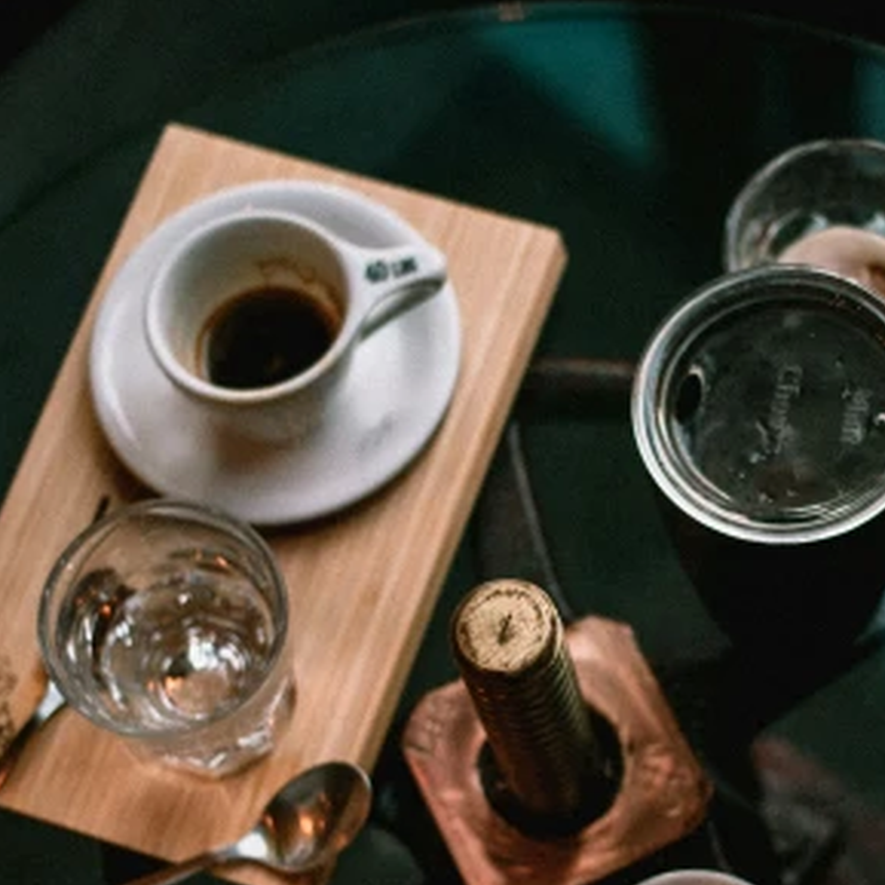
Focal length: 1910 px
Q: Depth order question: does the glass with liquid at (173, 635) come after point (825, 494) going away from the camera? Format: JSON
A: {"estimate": true}
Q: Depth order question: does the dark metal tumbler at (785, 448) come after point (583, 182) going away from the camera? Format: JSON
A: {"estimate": false}
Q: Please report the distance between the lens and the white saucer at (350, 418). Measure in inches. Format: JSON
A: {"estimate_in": 25}
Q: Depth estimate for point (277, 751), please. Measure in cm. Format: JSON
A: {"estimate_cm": 61}
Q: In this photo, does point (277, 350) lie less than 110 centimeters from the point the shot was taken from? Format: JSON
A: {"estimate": true}
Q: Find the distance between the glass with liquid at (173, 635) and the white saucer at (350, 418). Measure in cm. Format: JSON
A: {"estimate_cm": 9}
